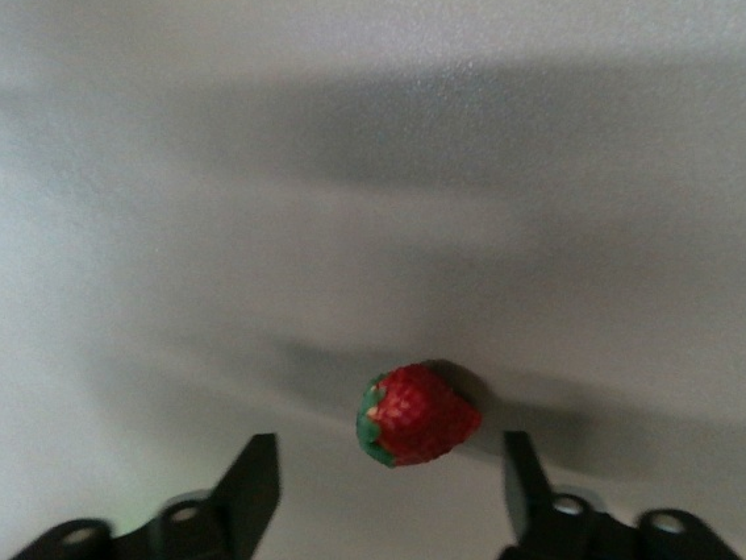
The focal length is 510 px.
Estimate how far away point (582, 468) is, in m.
0.16
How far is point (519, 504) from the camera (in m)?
0.13
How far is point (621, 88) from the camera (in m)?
0.12
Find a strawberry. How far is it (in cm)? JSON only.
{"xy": [413, 414], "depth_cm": 14.6}
